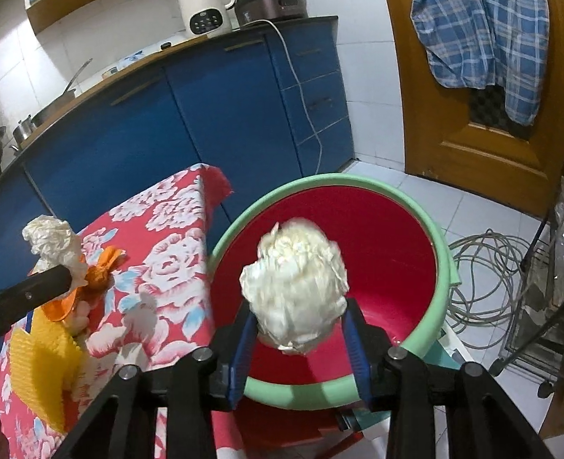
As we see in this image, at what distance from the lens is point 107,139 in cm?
54.7

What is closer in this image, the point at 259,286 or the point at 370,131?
the point at 259,286

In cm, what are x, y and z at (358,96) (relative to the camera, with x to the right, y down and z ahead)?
(34.9, -63.1, 107.3)

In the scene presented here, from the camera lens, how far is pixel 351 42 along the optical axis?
89.1cm

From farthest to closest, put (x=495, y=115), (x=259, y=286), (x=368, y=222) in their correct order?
(x=495, y=115) → (x=368, y=222) → (x=259, y=286)

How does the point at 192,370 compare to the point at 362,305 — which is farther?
the point at 362,305

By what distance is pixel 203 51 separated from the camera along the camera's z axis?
621 millimetres

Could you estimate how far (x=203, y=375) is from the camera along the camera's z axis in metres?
0.069

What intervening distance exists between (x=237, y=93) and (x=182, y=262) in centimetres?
70.0

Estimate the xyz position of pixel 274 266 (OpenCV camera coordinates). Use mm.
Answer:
(-3, 16, 110)

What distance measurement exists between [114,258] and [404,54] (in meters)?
1.084

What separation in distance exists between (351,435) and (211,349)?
1.571 feet

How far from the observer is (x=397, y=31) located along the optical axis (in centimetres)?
69.4

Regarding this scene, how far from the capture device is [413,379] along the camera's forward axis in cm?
5.9

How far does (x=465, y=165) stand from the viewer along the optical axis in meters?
0.861

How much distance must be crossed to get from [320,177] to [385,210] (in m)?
0.086

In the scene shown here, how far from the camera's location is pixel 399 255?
29.0 centimetres

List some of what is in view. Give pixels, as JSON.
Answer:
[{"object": "yellow ribbed sponge", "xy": [47, 364]}]
